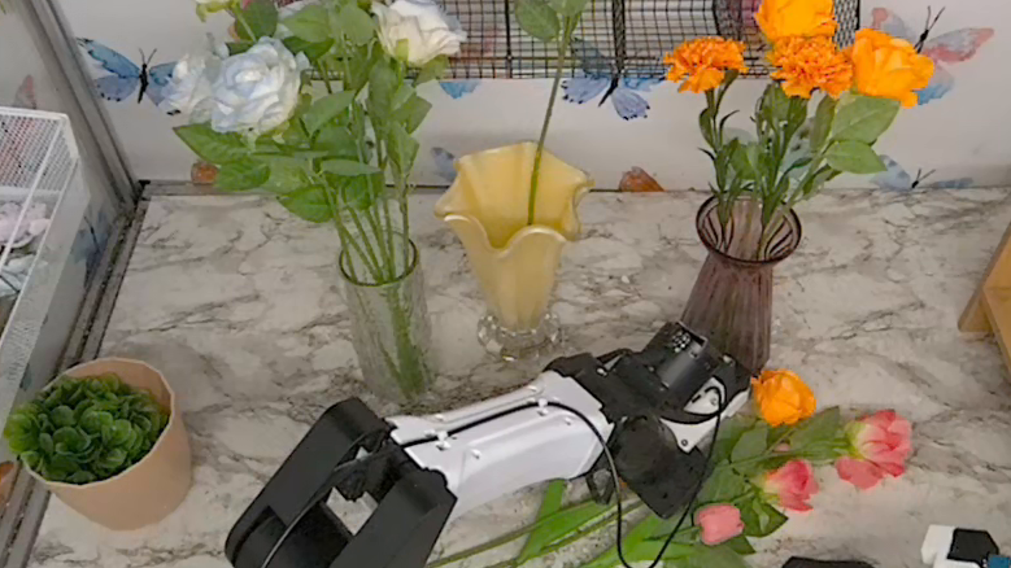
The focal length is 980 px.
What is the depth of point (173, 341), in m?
1.093
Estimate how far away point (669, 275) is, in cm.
115.2
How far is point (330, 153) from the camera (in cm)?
85.8
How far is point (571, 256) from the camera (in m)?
1.173
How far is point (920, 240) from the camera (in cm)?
118.5
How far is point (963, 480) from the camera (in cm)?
98.4
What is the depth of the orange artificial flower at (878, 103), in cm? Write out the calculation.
Physical size ≈ 12.0 cm
Edges: (859, 174), (898, 32)
Size in pixels = √((898 − 859)² + (174 − 32)²) = 147 px
Depth = focal length × physical size ÷ size in pixels = 980 × 12.0 ÷ 147 = 80.0 cm
